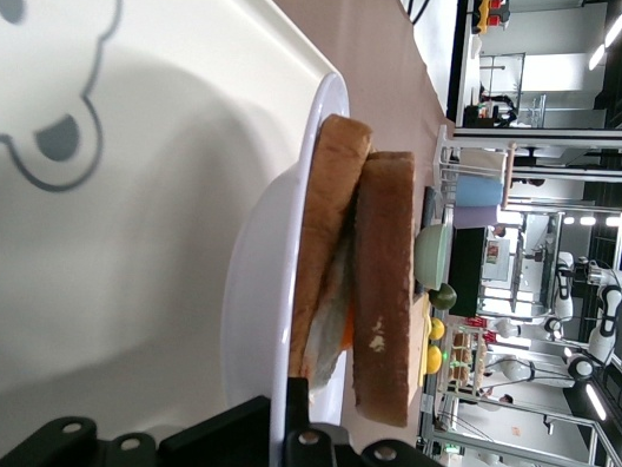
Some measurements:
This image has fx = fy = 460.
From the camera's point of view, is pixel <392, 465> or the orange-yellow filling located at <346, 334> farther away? The orange-yellow filling located at <346, 334>.
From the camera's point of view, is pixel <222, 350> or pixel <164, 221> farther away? Pixel <164, 221>.
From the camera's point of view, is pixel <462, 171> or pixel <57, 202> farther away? Pixel <462, 171>.
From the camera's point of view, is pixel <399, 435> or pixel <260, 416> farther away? Pixel <399, 435>.
